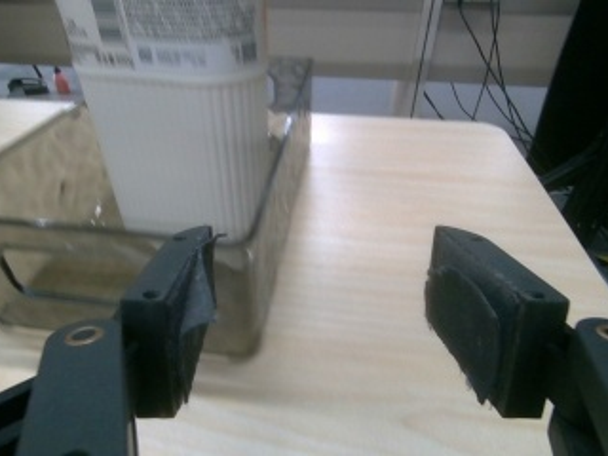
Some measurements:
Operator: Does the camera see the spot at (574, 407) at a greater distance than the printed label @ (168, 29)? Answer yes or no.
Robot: No.
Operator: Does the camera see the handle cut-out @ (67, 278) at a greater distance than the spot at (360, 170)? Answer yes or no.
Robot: No.
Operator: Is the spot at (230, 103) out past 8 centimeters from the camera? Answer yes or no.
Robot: Yes.
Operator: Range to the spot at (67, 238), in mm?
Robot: 177 millimeters.
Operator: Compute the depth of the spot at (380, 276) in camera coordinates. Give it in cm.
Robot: 26.2 centimeters.
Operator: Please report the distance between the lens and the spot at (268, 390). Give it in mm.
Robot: 198 millimeters.
